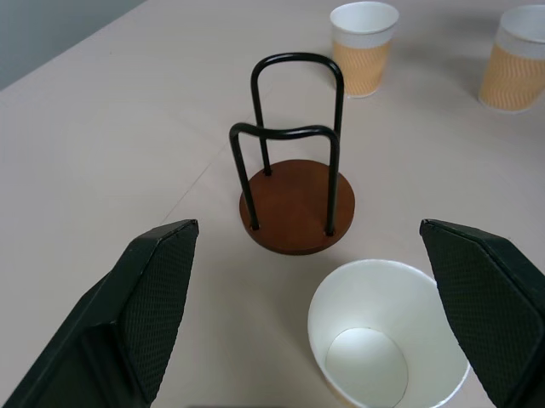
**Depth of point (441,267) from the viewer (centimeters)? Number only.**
9.2

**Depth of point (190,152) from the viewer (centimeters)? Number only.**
38.5

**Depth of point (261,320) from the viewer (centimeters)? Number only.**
25.6

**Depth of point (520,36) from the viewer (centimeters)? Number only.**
31.5

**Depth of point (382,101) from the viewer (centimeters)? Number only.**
40.3

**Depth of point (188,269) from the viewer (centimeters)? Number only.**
9.6

